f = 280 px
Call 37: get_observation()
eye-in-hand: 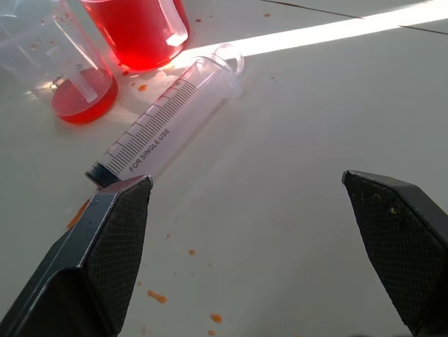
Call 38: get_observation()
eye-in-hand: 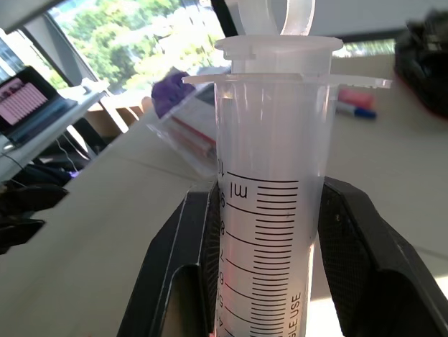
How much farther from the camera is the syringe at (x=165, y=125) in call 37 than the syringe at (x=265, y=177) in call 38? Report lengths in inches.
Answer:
5 inches.
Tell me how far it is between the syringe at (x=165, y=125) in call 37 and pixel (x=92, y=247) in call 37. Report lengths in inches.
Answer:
6 inches.
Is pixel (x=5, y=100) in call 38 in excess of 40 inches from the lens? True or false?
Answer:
True.
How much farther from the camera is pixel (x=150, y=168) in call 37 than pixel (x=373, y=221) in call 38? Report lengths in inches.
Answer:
6 inches.
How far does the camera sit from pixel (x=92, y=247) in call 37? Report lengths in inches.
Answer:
2 inches.
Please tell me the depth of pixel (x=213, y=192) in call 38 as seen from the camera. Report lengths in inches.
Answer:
3 inches.
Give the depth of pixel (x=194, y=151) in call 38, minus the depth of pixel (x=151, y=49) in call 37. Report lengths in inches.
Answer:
9 inches.
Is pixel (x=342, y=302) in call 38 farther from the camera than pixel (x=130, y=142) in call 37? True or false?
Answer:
False.
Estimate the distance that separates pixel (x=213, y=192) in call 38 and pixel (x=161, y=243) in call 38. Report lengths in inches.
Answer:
1 inch.
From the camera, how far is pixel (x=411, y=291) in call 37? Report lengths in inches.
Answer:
3 inches.
